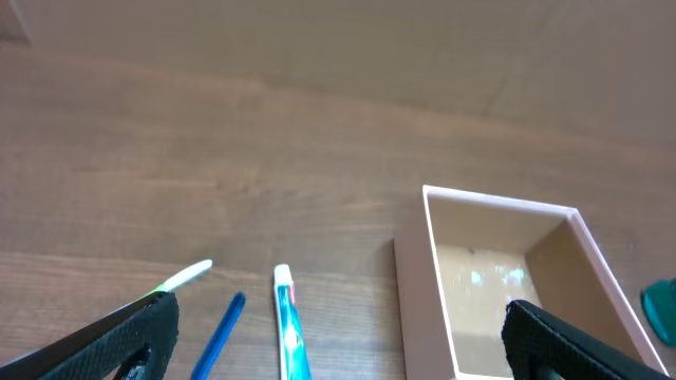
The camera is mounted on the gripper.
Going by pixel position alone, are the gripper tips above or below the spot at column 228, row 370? above
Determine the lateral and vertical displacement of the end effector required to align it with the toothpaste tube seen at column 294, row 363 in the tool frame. left by 1.6 inches, down by 8.0 inches
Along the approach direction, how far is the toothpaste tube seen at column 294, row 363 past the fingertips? roughly 5.4 inches
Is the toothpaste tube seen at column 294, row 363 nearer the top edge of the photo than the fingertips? no
